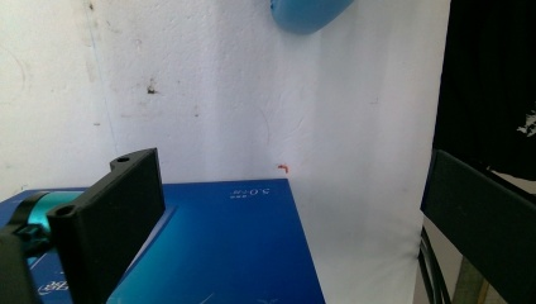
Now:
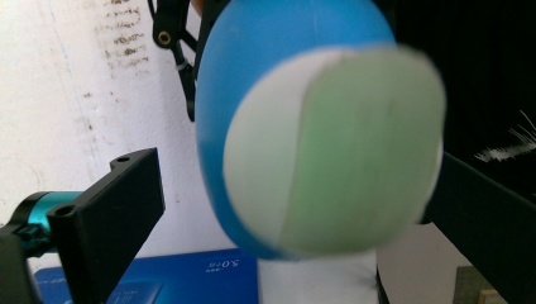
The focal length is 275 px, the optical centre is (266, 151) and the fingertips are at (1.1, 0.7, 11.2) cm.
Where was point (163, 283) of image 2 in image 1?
[178, 205]
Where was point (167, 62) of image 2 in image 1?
out of view
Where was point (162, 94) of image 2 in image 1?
out of view
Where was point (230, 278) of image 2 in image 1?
[262, 203]
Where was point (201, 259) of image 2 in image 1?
[223, 186]
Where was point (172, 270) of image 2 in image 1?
[188, 195]
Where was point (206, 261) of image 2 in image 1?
[230, 189]
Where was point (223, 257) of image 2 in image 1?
[249, 186]
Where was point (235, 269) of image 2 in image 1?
[266, 196]
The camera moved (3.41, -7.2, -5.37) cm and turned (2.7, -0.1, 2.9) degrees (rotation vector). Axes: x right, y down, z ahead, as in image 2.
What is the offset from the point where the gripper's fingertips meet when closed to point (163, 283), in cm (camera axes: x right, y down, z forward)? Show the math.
Match in image 1: (178, 205)
Lens distortion: small
Corrected for the turn = (178, 205) rotated by (-2.7, 0.1, -2.9) degrees = (181, 223)
Disparity in y = 223 - 283 = -60 px
Pixels from centre = 223 - 151 = 72 px
Depth = (focal length * move down - pixels from centre * move ahead) / disparity = (275 * (-7.2) - 72 * (-5.37)) / (-60) = (-1980 - (-386.64)) / (-60) = -1593.36 / (-60) = 26.6 cm
Right of the camera = (x - centre x) * depth / focal length = (163 - 266) * 26.6 / 275 = -10.0 cm
Down from the camera = (y - centre y) * depth / focal length = (283 - 151) * 26.6 / 275 = 12.8 cm
From the fingertips = (right, down, depth) - fingertips = (-10.0, 12.8, 26.6) - (1.1, 0.7, 11.2) = (-11.1, 12.1, 15.4) cm
Would closing now pinch that exact spot? no
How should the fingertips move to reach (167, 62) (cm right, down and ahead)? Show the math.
Match in image 1: out of view, so can't triangulate
Estimated depth ≈ 26.7 cm
Right of the camera = (x - centre x) * depth / focal length = (167 - 266) * 26.7 / 275 = -9.6 cm
Down from the camera = (y - centre y) * depth / focal length = (62 - 151) * 26.7 / 275 = -8.6 cm
From the fingertips = (right, down, depth) - fingertips = (-9.6, -8.6, 26.7) - (1.1, 0.7, 11.2) = (-10.7, -9.3, 15.5) cm
Would closing now pinch that exact spot? no
